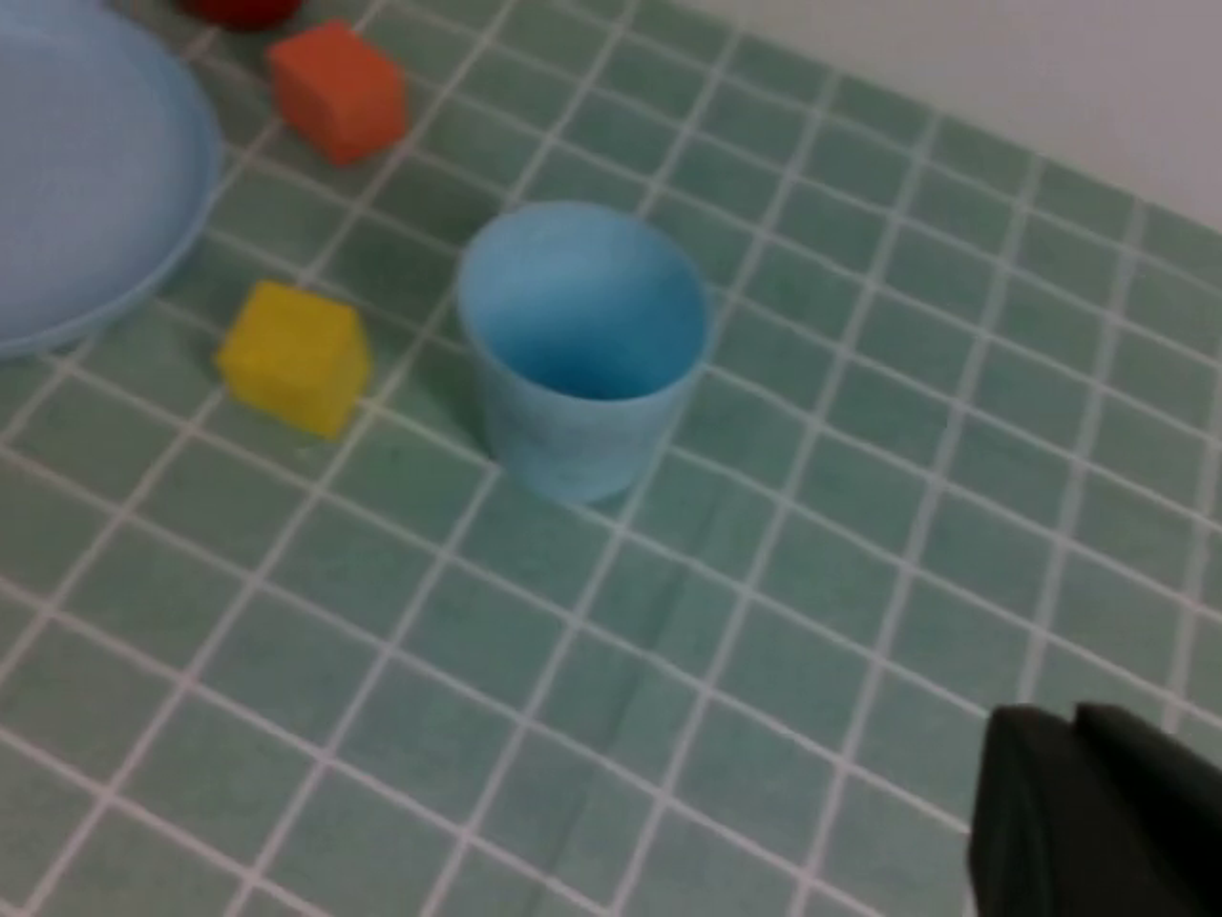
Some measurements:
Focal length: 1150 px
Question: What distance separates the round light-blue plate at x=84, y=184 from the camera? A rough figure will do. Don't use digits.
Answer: forty-three centimetres

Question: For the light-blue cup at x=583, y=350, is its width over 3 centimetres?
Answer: yes

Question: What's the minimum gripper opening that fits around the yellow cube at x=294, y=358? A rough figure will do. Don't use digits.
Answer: five centimetres

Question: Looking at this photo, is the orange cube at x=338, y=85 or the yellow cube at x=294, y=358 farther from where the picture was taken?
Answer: the orange cube

